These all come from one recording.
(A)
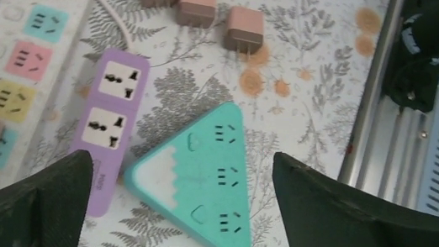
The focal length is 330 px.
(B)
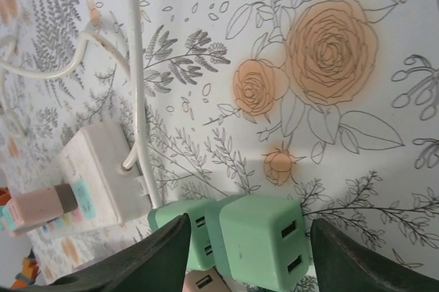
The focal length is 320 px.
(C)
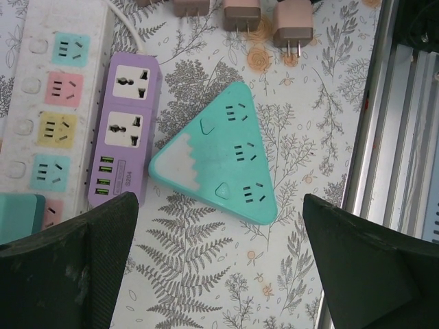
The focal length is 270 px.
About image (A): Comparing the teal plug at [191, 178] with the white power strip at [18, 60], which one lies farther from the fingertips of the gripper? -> white power strip
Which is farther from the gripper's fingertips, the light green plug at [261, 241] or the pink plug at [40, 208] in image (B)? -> pink plug
